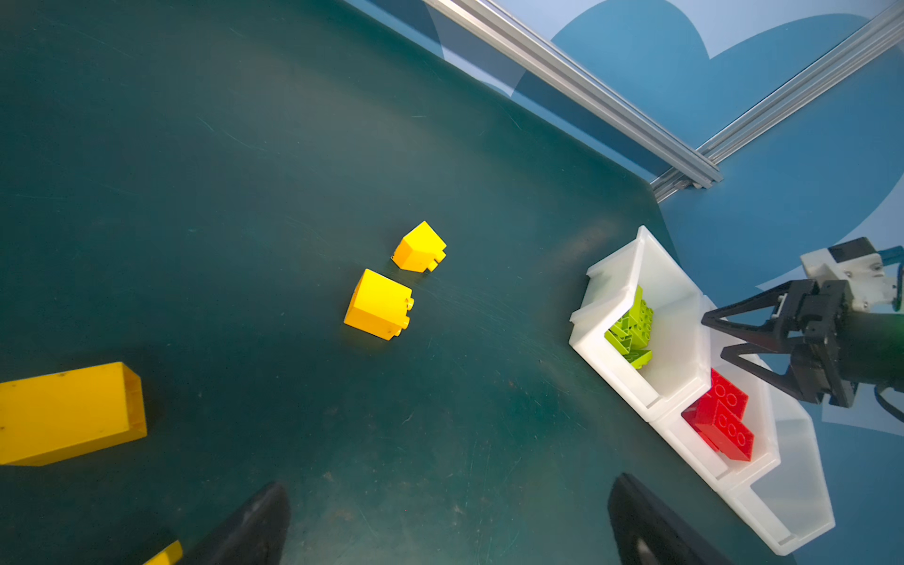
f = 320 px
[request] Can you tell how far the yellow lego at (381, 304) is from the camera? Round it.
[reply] About 23 cm.
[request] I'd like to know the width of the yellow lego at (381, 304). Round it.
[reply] About 4 cm.
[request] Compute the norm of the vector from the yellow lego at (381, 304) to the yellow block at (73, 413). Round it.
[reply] About 16 cm.
